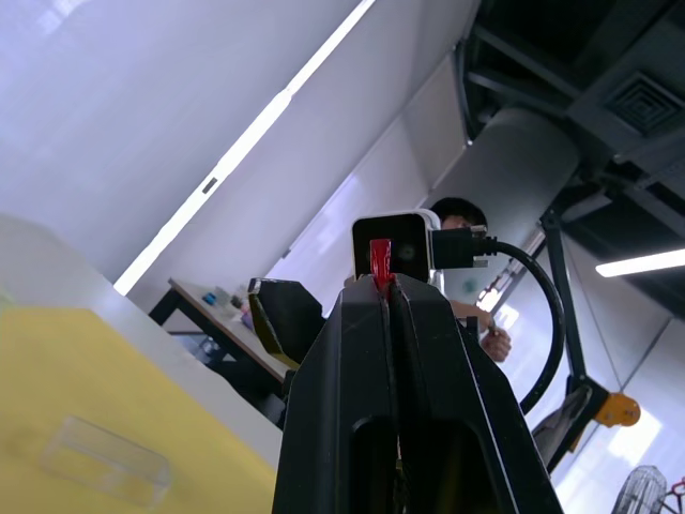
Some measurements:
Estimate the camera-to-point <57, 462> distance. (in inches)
11.7 inches
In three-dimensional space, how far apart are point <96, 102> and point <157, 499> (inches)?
32.2 inches
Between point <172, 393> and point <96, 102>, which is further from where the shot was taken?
Point <96, 102>
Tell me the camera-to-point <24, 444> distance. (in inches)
11.5 inches
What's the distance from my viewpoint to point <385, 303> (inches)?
3.4 inches
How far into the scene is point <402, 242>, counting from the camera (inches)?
9.3 inches
